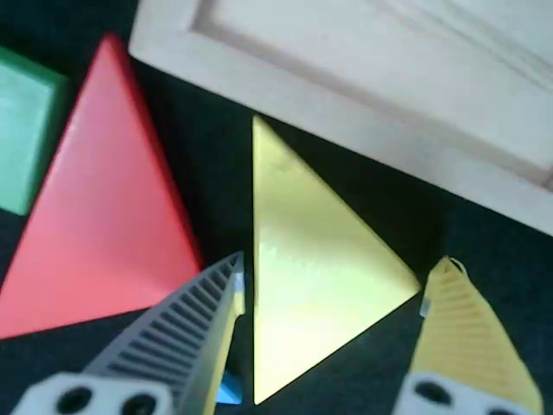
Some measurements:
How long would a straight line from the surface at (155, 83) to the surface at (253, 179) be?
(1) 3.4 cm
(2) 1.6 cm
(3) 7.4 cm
(1) 3.4 cm

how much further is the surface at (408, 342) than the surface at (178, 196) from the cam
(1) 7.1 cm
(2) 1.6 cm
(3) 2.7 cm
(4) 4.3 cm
(3) 2.7 cm

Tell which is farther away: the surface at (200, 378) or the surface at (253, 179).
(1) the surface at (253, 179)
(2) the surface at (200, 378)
(1) the surface at (253, 179)

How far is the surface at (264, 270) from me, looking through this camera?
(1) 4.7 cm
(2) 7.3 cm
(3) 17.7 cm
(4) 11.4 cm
(4) 11.4 cm

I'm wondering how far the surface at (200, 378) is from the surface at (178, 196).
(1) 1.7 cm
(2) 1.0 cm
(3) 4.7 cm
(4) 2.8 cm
(3) 4.7 cm

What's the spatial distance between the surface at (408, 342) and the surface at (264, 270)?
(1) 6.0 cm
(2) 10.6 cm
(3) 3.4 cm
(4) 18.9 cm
(1) 6.0 cm

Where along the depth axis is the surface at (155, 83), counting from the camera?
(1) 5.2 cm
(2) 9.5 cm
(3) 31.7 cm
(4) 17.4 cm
(2) 9.5 cm

